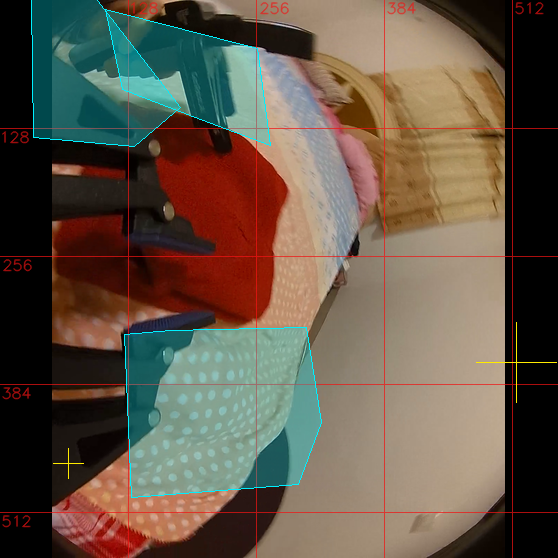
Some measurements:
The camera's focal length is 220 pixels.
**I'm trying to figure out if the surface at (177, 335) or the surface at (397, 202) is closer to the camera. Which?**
the surface at (177, 335)

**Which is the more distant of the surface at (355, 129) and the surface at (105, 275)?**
the surface at (355, 129)

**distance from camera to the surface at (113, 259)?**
0.119m

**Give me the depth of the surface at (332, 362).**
1.297m

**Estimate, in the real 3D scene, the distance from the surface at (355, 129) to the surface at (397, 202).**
0.738m

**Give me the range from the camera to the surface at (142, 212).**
0.065m

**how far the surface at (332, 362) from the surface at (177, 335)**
1.406m

